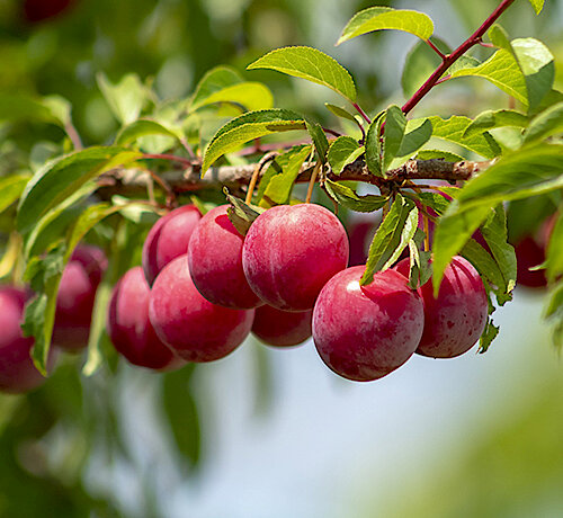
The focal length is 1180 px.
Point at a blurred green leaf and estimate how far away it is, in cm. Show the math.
Location: (310, 68)
Edge pixels: (266, 54), (355, 86)
Size in pixels = √((355 - 266)² + (86 - 54)²) = 95 px
Actual size ≈ 3.7 cm
Depth = focal length × actual size / size in pixels = 1180 × 3.7 / 95 = 46.0 cm
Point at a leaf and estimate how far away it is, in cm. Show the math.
Location: (66, 180)
Edge pixels: (18, 210), (122, 148)
Size in pixels = √((122 - 18)² + (210 - 148)²) = 121 px
Actual size ≈ 5.4 cm
Depth = focal length × actual size / size in pixels = 1180 × 5.4 / 121 = 52.7 cm
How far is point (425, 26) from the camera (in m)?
0.449
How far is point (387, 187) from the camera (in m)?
0.445
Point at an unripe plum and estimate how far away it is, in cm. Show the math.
Location: (367, 323)
Edge pixels: (323, 360), (408, 287)
Size in pixels = √((408 - 323)² + (360 - 287)²) = 112 px
Actual size ≈ 4.0 cm
Depth = focal length × actual size / size in pixels = 1180 × 4.0 / 112 = 42.1 cm
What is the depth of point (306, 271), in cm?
43.3
